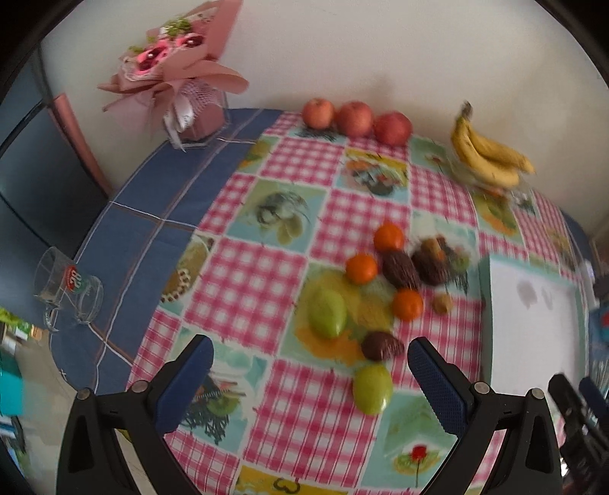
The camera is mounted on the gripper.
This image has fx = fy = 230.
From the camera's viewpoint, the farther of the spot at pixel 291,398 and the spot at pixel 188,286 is the spot at pixel 188,286.
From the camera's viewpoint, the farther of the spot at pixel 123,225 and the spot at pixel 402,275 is the spot at pixel 123,225.
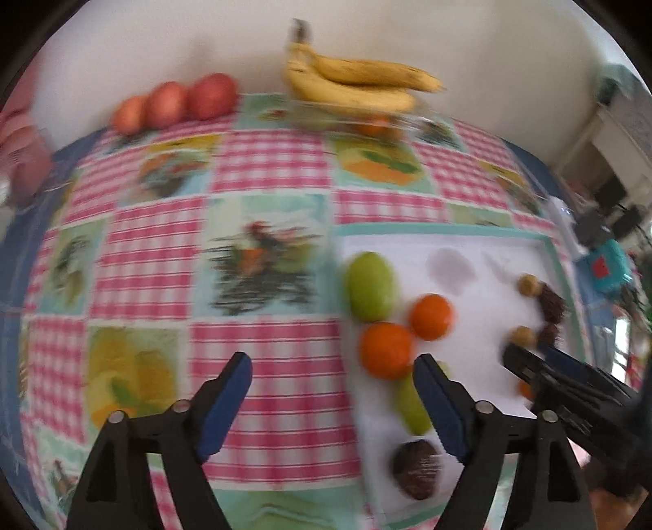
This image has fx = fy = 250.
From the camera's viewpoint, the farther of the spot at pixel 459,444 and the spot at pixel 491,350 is the spot at pixel 491,350.
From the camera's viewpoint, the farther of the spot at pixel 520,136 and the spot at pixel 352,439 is the spot at pixel 520,136.
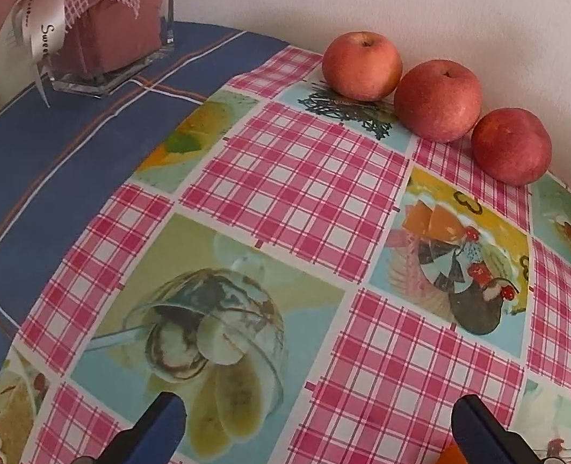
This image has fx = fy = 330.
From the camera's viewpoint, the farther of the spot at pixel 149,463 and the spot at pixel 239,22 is the spot at pixel 239,22.
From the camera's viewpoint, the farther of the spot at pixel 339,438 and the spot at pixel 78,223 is the spot at pixel 78,223.
